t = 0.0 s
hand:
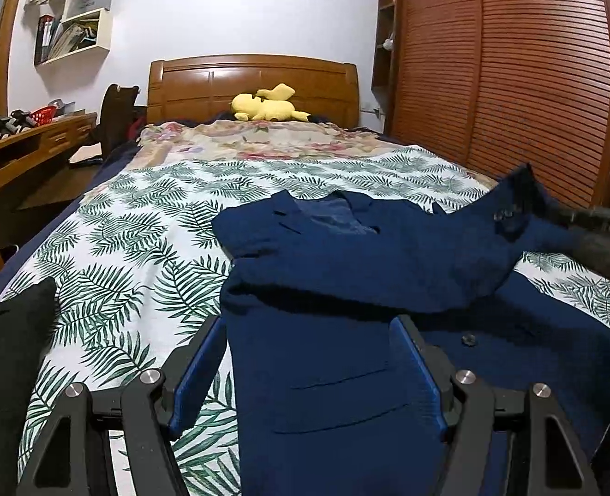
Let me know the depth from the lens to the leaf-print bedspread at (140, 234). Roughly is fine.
44 centimetres
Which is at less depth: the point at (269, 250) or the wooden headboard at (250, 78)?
the point at (269, 250)
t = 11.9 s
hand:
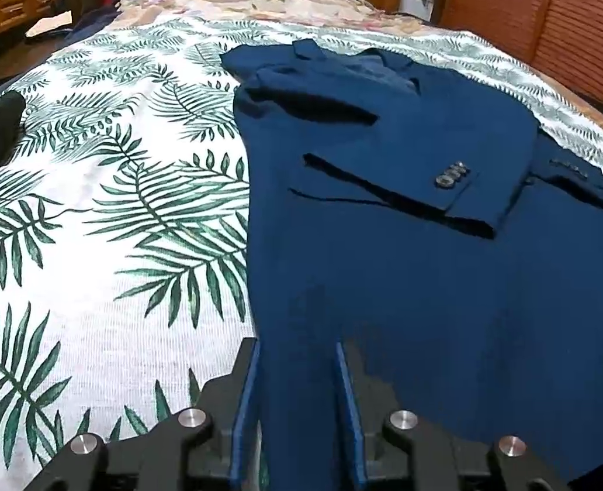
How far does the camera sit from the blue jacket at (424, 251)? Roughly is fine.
18 centimetres
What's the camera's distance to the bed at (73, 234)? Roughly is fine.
16 centimetres
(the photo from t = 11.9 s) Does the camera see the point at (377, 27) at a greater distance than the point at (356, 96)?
yes
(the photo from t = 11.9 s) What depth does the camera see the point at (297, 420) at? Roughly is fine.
10 centimetres
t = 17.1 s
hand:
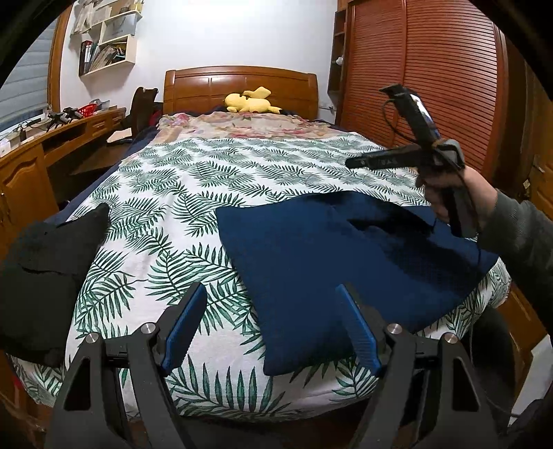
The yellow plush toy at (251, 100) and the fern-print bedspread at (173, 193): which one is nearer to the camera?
the fern-print bedspread
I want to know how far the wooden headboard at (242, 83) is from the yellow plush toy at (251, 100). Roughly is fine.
25 centimetres
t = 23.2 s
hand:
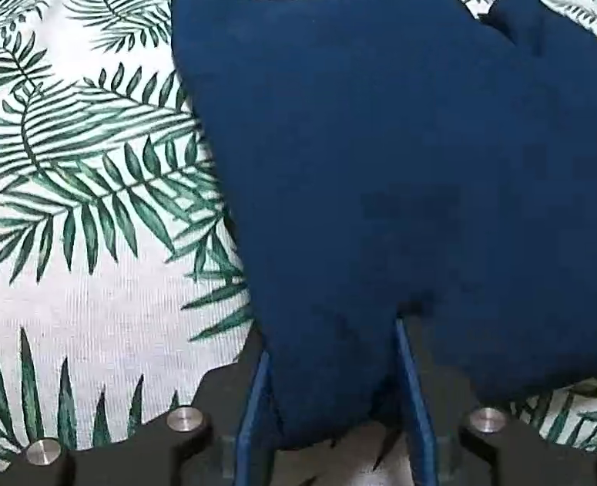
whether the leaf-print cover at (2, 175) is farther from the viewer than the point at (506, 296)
yes
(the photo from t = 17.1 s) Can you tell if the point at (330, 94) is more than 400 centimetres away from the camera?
no
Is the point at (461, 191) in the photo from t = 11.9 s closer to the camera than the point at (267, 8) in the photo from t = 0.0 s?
yes
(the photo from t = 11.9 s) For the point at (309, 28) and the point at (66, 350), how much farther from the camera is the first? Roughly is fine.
74 centimetres
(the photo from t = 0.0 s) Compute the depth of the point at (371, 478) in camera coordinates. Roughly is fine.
14 centimetres
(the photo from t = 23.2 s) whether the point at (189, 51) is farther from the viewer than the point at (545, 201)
yes
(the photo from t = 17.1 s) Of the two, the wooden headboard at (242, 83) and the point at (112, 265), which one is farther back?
the wooden headboard at (242, 83)
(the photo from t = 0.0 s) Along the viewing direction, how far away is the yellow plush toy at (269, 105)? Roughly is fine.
150 centimetres
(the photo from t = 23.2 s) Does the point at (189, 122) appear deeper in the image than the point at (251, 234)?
yes
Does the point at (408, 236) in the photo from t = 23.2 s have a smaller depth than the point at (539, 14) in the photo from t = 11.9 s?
yes
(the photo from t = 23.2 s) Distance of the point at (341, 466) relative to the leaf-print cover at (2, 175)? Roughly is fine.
17 centimetres
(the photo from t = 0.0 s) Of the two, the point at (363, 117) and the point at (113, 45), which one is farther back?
the point at (363, 117)
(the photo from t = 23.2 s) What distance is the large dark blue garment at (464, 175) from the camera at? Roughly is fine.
17 centimetres
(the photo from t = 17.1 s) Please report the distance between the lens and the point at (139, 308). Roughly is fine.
20 centimetres
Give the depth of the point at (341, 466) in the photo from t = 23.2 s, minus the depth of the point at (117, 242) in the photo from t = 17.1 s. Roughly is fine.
-17 centimetres
